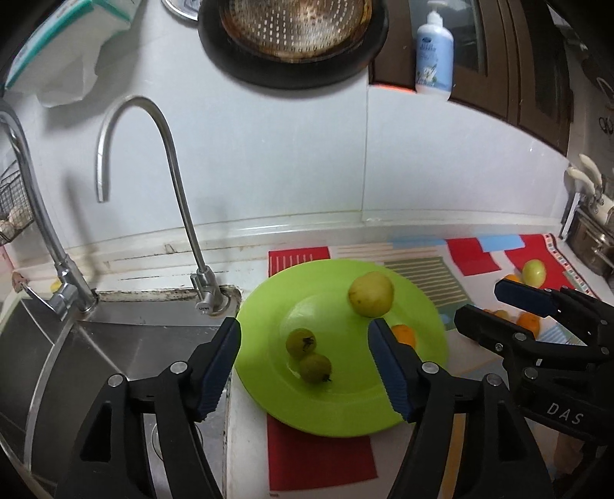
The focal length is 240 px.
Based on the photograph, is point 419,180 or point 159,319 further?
point 419,180

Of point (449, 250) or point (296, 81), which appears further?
point (449, 250)

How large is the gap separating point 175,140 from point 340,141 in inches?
8.69

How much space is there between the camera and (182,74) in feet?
0.646

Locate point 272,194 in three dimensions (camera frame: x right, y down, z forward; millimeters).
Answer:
(-45, -93, 317)

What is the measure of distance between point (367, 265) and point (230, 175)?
22.0 cm

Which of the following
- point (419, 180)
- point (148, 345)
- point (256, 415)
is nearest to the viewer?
point (256, 415)

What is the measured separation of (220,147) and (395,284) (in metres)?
0.284

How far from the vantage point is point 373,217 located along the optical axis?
35.2cm

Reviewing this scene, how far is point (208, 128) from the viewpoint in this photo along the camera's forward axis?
25.0 centimetres

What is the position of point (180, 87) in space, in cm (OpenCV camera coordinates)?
(-15.7, -21.9, 20.8)

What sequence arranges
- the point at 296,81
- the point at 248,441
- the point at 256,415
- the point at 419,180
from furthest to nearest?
1. the point at 419,180
2. the point at 296,81
3. the point at 256,415
4. the point at 248,441

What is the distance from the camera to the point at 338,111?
0.254m

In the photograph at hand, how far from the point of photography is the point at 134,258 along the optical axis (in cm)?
33.5

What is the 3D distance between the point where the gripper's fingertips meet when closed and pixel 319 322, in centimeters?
12.3

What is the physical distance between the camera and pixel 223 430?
0.162 metres

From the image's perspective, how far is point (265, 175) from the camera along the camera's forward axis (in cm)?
30.0

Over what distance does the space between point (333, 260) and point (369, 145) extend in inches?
6.55

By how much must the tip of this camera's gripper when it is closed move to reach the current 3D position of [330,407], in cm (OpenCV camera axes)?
(2.1, 8.5, 3.5)

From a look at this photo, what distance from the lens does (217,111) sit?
0.783 feet

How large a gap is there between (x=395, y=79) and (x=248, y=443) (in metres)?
0.499

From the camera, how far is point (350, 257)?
33.4cm

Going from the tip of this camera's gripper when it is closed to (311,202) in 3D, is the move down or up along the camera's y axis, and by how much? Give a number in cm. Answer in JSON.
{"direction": "up", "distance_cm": 11.8}

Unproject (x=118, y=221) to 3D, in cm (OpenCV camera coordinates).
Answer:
(-31.6, -6.7, 30.6)

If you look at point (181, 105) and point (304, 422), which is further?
point (181, 105)

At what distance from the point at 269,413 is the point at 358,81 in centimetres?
36.6

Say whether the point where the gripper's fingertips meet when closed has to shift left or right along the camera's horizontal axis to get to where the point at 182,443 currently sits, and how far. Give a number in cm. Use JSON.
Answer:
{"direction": "left", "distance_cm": 3.2}
